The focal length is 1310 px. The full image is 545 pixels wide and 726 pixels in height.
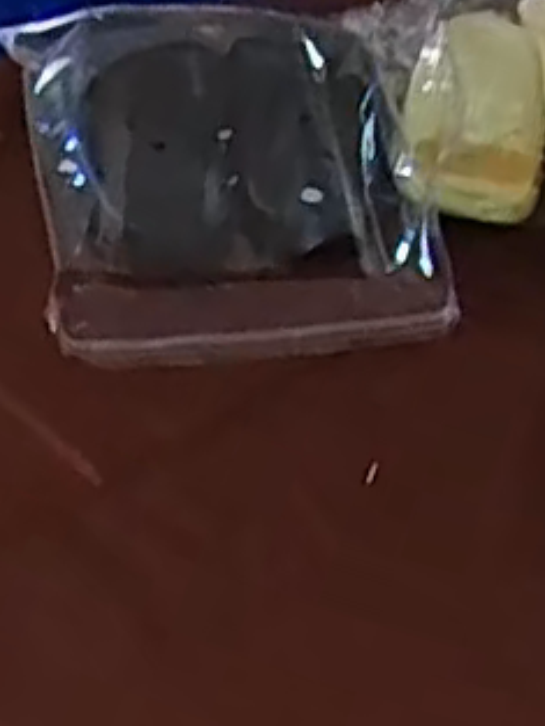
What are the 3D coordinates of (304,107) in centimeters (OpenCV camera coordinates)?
(2.2, -16.6, 87.2)

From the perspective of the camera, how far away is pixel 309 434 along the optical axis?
2.336 ft

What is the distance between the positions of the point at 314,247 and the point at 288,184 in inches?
3.51

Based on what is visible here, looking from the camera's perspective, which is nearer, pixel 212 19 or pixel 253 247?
pixel 253 247

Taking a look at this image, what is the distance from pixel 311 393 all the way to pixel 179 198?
175mm

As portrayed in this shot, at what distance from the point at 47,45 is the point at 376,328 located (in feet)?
1.08

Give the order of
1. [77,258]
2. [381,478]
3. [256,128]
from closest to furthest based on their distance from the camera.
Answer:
[381,478], [77,258], [256,128]

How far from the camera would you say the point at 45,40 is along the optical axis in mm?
936

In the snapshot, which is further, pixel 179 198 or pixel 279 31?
pixel 279 31

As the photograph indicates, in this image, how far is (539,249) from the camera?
2.754ft

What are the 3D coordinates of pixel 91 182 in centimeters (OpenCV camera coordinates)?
(-10.9, -10.9, 82.1)

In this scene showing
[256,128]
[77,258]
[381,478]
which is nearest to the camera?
[381,478]

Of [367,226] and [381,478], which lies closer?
[381,478]

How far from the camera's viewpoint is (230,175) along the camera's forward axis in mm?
917

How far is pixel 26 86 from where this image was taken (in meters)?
0.92

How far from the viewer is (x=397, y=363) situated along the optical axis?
757mm

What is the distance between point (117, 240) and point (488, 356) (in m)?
0.23

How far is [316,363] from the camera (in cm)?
74.8

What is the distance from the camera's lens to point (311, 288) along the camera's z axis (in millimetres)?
789

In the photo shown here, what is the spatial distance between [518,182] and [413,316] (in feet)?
0.46

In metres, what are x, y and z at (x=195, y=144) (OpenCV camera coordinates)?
(-0.051, -0.147, 0.909)

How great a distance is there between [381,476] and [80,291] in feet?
0.69

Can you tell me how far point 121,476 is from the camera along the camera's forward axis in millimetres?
687
